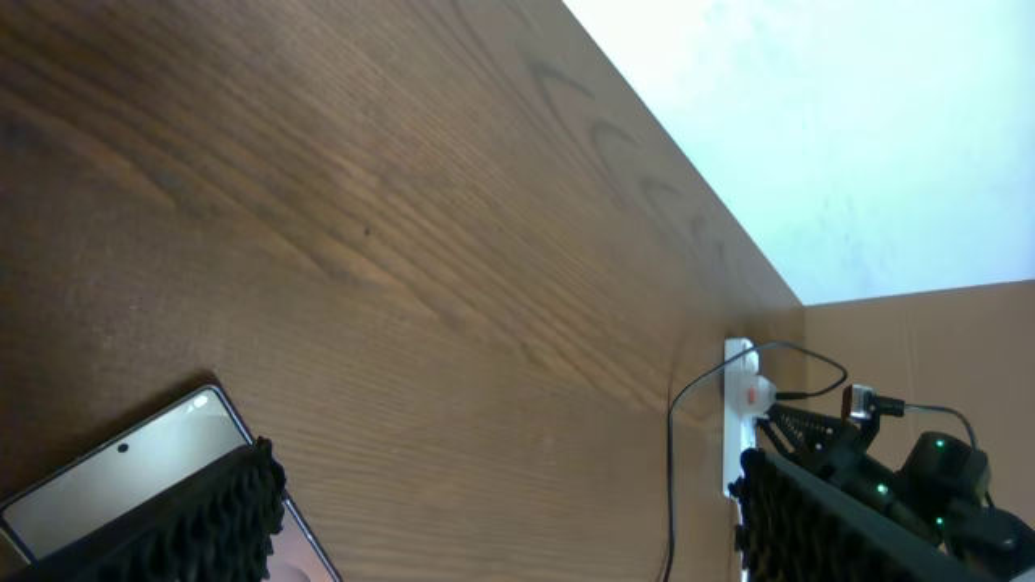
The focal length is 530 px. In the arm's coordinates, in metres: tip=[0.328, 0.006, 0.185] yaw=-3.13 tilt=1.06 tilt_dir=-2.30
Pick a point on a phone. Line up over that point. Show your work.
Phone: pixel (149, 474)
Spot straight below the gripper: (162, 443)
Error right in the picture: about -0.002 m
Error up in the picture: about -0.012 m
Picture right, in the arm's axes = (cos(yaw), sin(yaw)) = (cos(-3.13), sin(-3.13)) = (-1.000, -0.012)
Picture up, in the arm's axes = (-sin(yaw), cos(yaw)) = (0.012, -1.000)
Move = error right * picture right + error up * picture up = -0.002 * (-1.000, -0.012) + (-0.012) * (0.012, -1.000) = (0.002, 0.012) m
Target = tip + move = (0.328, 0.006) + (0.002, 0.012) = (0.330, 0.018) m
Length of the move = sqrt(0.002^2 + 0.012^2) = 0.012 m
Lined up before the move (within 0.02 m)? 0.012 < 0.02, so yes
